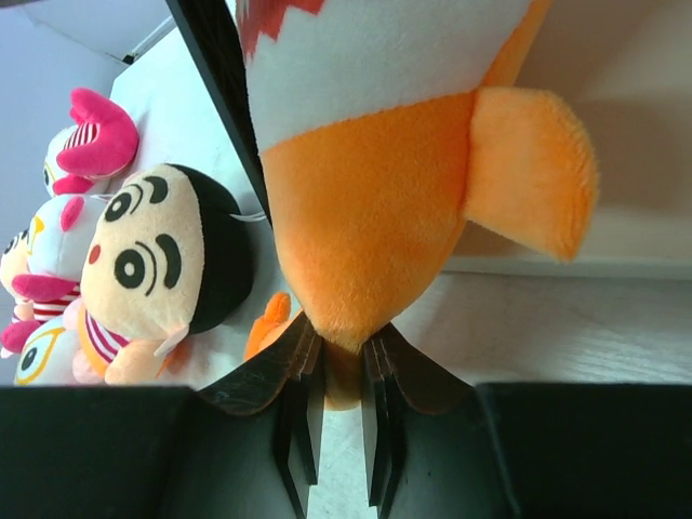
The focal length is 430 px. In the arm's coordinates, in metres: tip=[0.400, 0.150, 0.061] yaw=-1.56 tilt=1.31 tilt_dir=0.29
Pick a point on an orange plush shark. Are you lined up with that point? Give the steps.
Orange plush shark: pixel (397, 134)
Going straight down, the gripper lands at: (427, 329)
Offset right in the image ≈ 0.054 m (as if seen from straight overhead; perspective puts the point's pixel left of the landing spot)
Offset up in the image ≈ 0.029 m
Image right, in the arm's axes = (cos(yaw), sin(yaw)) = (cos(-1.56), sin(-1.56)) = (0.011, -1.000)
Image up, in the arm's axes = (-sin(yaw), cos(yaw)) = (1.000, 0.011)
Move = offset right × image right + offset up × image up = 0.054 × (0.011, -1.000) + 0.029 × (1.000, 0.011) = (0.030, -0.054) m
Goal = tip + move = (0.400, 0.150) + (0.030, -0.054) = (0.430, 0.096) m
Distance to move = √(0.030² + (-0.054)²) = 0.062 m
Lined up (within 0.02 m)? 0.062 ≥ 0.02, so no
